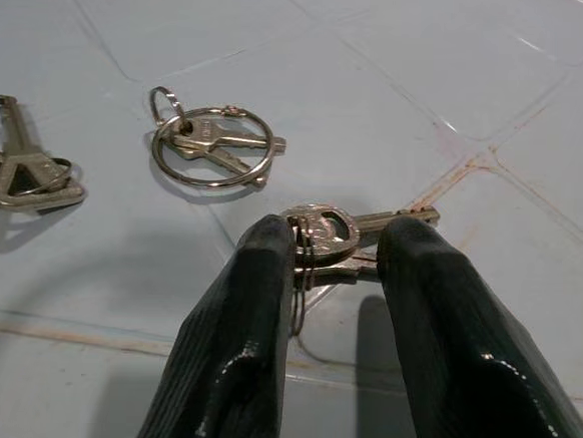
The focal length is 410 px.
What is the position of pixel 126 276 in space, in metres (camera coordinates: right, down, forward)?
(-0.045, 0.015, 0.113)

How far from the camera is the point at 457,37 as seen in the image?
0.228m

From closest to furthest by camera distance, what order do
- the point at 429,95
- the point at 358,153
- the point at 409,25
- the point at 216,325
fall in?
the point at 216,325, the point at 358,153, the point at 429,95, the point at 409,25

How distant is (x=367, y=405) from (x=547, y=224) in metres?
0.093

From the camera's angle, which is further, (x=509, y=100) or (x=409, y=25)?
(x=409, y=25)

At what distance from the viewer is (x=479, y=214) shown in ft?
0.459

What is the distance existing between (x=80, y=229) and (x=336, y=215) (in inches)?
2.95

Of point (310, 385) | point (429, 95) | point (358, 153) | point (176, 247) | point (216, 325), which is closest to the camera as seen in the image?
point (216, 325)

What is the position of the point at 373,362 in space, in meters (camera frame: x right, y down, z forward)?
(0.020, 0.036, 0.103)

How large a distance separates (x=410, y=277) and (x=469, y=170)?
0.087 metres

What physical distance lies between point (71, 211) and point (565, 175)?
0.580 feet

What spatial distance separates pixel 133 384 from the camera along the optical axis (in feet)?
0.317

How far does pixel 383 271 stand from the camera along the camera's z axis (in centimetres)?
11.0

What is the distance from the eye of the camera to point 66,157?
0.137 meters

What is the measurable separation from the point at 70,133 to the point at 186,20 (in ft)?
0.313

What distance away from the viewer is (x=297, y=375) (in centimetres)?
9.9

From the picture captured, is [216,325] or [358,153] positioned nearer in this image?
[216,325]

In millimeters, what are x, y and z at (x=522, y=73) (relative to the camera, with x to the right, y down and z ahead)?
(119, -75, 209)

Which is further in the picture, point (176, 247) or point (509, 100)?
point (509, 100)

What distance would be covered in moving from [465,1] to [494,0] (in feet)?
0.076

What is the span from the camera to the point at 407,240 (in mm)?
94

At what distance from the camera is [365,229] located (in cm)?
12.6

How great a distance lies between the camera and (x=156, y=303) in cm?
10.9
